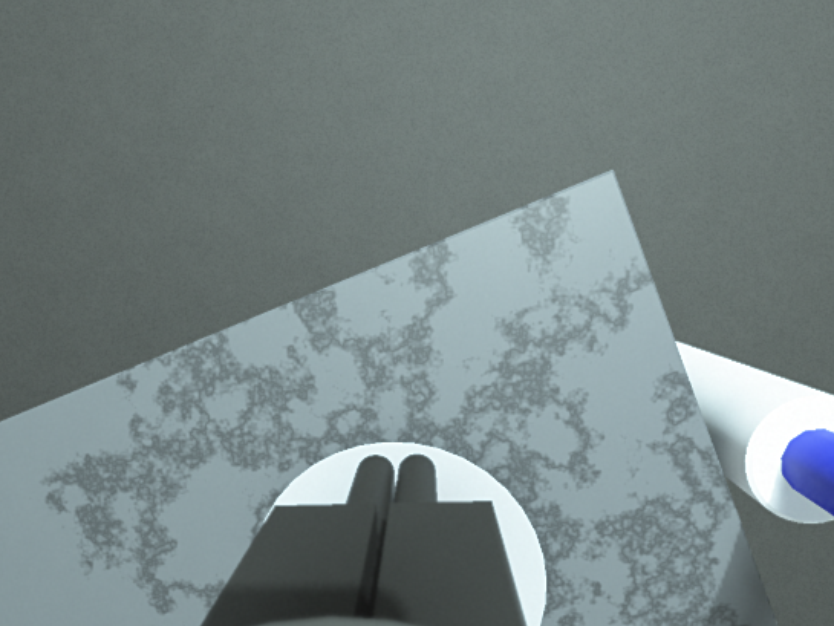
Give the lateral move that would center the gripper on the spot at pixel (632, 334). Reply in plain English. 15.4 centimetres right.
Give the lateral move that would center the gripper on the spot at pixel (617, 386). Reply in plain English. 14.5 centimetres right.
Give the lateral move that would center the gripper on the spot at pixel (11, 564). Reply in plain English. 31.8 centimetres left.
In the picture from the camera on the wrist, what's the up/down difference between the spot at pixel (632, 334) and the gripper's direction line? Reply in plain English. 1.7 centimetres up relative to the gripper axis.
